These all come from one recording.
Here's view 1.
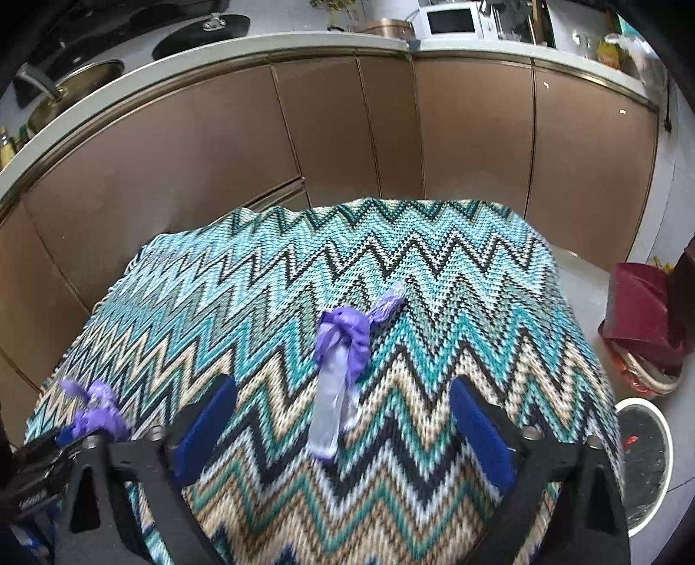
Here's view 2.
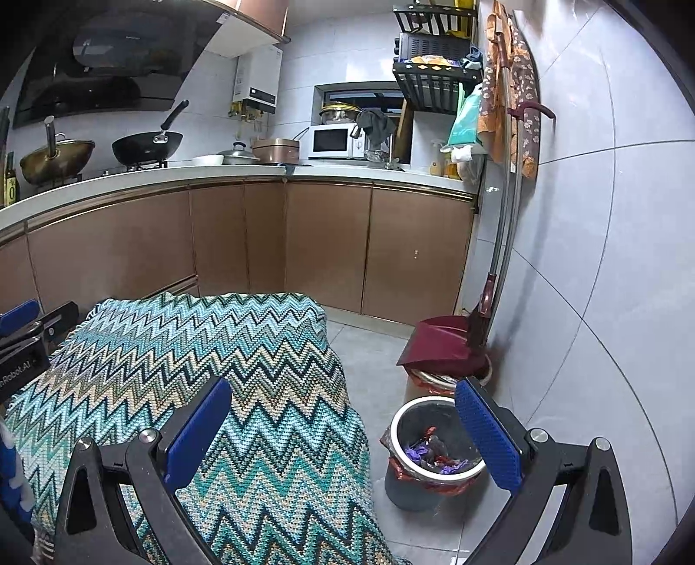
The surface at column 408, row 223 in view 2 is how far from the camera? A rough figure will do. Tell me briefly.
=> Approximately 1106 millimetres.
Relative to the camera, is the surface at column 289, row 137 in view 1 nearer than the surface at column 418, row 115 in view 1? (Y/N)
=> Y
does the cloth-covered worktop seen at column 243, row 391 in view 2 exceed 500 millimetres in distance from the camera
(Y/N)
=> N
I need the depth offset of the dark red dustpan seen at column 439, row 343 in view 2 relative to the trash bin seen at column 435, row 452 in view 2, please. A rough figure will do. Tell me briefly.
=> by 227 millimetres
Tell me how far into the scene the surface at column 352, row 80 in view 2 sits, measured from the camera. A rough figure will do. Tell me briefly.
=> Looks like 1345 millimetres.
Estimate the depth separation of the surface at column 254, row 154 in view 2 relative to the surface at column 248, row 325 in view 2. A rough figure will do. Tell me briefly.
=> by 965 millimetres
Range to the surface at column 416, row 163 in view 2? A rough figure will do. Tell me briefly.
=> 1450 millimetres, roughly.
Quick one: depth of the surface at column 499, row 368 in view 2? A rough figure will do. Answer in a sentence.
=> It's about 728 millimetres away.
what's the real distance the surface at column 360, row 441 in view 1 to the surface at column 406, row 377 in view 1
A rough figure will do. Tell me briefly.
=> Roughly 48 millimetres in a straight line.
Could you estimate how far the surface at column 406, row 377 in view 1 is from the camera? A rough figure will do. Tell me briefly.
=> Around 154 millimetres.
